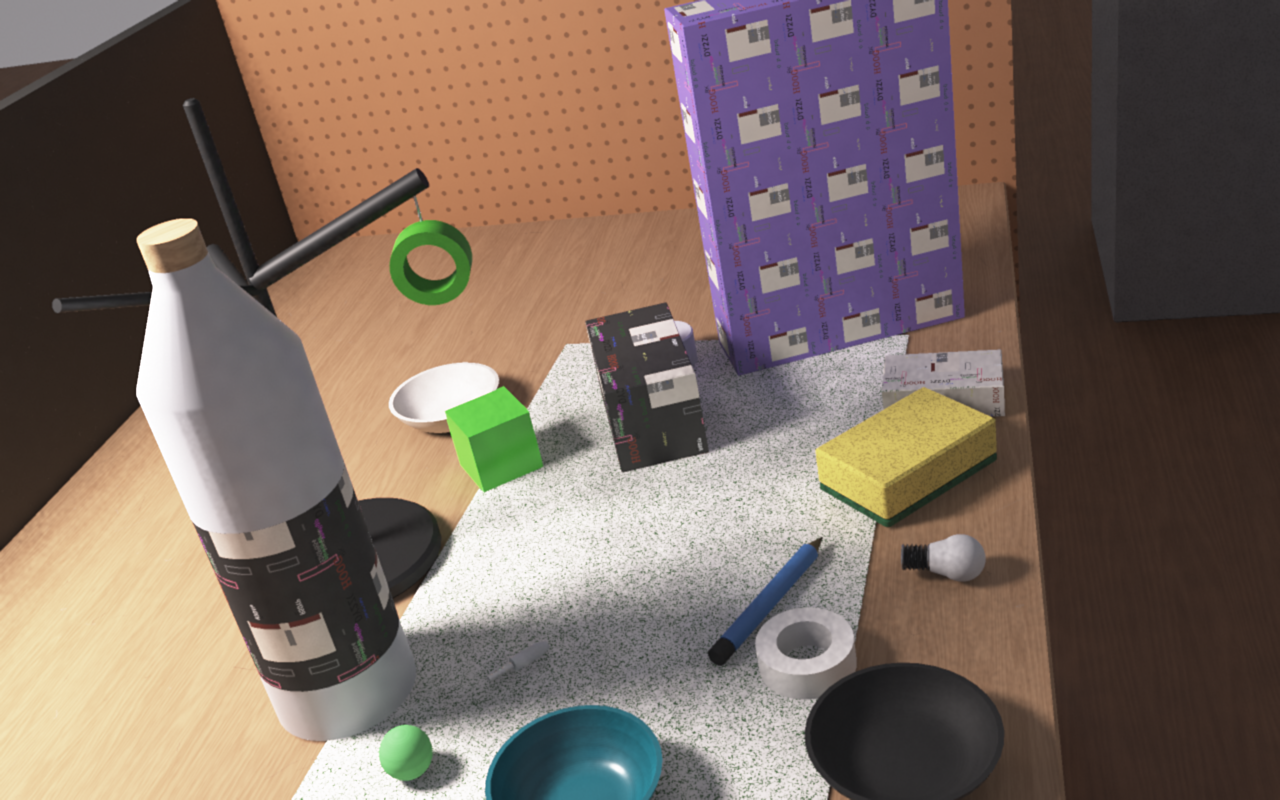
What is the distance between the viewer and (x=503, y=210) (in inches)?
55.35

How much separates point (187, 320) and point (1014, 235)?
906 mm

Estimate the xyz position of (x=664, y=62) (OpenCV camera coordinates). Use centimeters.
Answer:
(2.4, -33.5, 128.2)

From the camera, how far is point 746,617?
0.773m

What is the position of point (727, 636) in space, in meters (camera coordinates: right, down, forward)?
(0.052, 0.140, 0.762)

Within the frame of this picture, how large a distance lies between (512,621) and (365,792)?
14.9 centimetres

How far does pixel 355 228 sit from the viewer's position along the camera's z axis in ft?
2.560

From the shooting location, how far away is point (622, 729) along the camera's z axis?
70.0cm

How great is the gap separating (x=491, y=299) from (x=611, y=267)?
12.2 centimetres

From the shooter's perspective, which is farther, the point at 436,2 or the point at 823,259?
the point at 436,2

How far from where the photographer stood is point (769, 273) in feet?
3.291

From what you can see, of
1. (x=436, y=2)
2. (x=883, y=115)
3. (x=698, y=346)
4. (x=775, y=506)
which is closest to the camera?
(x=775, y=506)

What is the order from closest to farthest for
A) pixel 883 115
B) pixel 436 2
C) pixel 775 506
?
pixel 775 506 → pixel 883 115 → pixel 436 2

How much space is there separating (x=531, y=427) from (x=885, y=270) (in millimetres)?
308

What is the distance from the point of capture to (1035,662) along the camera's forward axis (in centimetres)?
72.0

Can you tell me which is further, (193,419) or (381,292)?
(381,292)

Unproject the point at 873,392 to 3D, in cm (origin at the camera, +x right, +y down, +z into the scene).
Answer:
(17.8, -0.6, 98.6)

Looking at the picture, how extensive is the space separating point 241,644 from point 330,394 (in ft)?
1.082

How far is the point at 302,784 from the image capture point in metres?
0.737

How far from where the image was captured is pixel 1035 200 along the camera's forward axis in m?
2.837

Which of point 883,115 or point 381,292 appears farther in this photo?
point 381,292

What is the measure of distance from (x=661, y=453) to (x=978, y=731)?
348 millimetres

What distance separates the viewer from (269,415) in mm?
662
